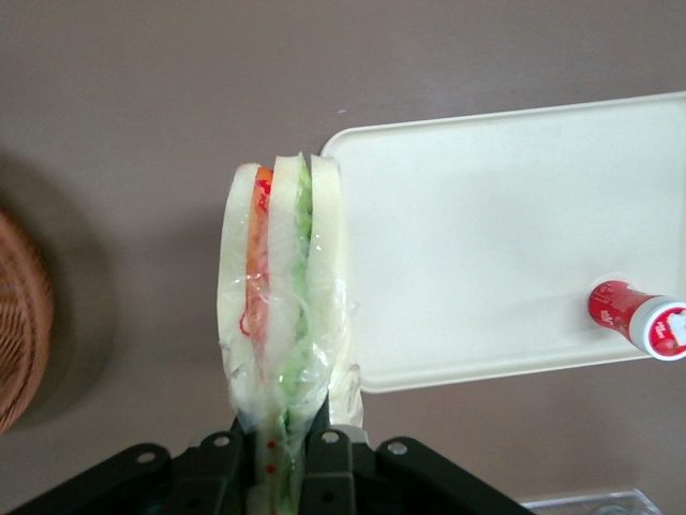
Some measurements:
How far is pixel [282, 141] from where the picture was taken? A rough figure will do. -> 390 mm
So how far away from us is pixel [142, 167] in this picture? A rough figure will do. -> 389 mm
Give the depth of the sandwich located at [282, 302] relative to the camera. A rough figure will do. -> 131 mm
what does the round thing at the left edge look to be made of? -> woven wicker or rattan
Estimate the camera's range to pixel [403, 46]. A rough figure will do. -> 377 mm
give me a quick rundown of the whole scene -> A black gripper is holding a wrapped sandwich above a plain grayish-brown surface. To the right is an off-white tray with a small red and white bottle on it, and part of a woven brown basket shows at the left edge. A bit of a clear plastic item is visible at the bottom right.
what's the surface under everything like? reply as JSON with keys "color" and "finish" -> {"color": "grayish brown", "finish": "plain and smooth"}
